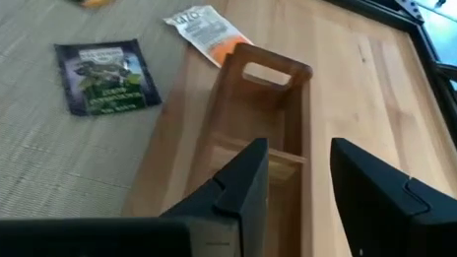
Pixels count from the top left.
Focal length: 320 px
Does the wooden box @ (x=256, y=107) appear on the left or right relative to the tool tip? Use a full sentence.
Relative to my fingers, the wooden box is on my left.
How much farther forward along the gripper's pointing direction is the wooden box than the fingertips? Use a full sentence.
Moving straight along its axis, the tool tip reaches the level of the wooden box after 18 cm.
